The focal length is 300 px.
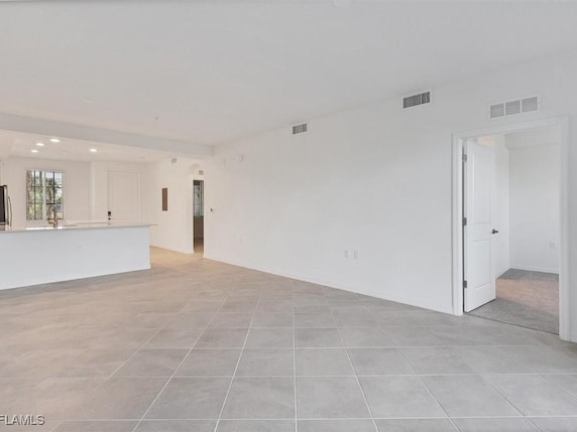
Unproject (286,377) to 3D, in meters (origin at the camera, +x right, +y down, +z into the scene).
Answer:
(-0.01, 1.23, 2.32)

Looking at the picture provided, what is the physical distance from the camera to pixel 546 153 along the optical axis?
6.14m

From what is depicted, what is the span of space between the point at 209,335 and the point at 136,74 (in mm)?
2921

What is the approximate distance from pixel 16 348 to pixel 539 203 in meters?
8.55

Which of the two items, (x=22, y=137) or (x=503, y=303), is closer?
(x=503, y=303)

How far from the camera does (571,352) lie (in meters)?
2.62

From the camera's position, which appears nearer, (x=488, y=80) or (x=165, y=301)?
(x=488, y=80)

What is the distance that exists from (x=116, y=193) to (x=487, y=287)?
9.76m

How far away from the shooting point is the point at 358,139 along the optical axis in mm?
4531

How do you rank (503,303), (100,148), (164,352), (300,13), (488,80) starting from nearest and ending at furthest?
(300,13) < (164,352) < (488,80) < (503,303) < (100,148)

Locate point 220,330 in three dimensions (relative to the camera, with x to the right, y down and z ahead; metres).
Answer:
(-0.71, 1.21, 3.22)

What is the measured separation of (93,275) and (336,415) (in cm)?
564

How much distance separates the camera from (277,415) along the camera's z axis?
1894 millimetres

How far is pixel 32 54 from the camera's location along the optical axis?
2986 mm

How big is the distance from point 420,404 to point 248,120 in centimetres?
463

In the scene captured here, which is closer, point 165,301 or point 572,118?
point 572,118

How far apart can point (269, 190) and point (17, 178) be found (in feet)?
23.9

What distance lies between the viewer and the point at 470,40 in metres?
2.67

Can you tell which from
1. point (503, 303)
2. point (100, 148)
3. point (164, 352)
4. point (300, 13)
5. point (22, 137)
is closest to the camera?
point (300, 13)

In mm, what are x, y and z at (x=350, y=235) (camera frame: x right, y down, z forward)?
(962, 295, 4671)

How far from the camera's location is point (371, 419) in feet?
6.04

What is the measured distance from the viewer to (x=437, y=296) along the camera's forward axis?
3.76 metres

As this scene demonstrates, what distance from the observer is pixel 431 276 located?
3.80 m
